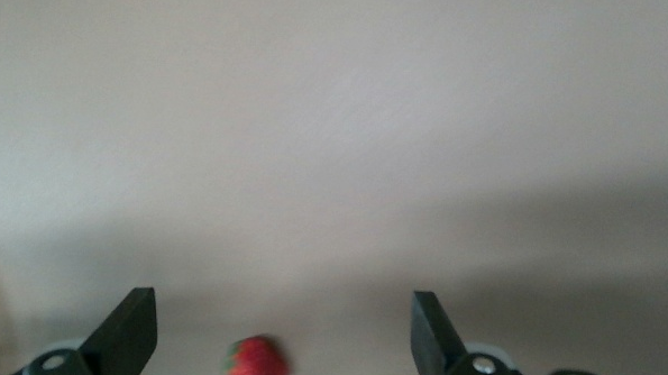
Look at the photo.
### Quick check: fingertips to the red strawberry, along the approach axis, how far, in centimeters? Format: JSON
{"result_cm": 9.7}

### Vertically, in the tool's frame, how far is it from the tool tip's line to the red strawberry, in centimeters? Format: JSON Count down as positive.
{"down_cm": 9.4}

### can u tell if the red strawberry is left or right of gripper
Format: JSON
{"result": "left"}

